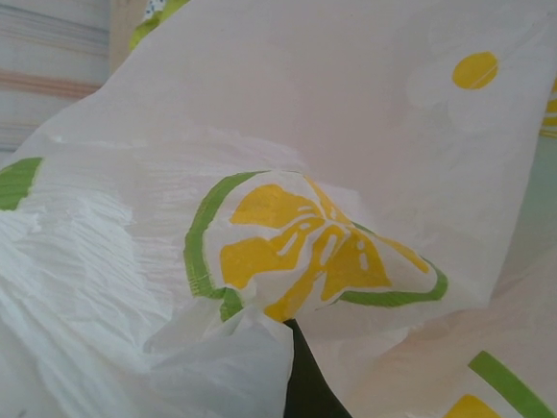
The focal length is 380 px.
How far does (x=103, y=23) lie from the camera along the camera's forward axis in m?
0.699

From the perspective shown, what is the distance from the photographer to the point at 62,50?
0.667 m

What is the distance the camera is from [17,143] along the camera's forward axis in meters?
0.650

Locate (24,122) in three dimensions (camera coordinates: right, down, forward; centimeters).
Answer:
(-45.0, -15.3, 65.0)

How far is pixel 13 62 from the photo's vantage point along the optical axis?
625 mm

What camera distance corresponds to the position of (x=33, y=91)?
0.650 m

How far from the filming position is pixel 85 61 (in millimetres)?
694

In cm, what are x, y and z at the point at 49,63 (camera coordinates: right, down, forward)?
(-41.2, -26.1, 65.8)

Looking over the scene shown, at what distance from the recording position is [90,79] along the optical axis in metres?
0.706

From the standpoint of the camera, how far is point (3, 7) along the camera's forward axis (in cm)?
60.1

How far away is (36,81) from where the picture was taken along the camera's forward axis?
0.651 m
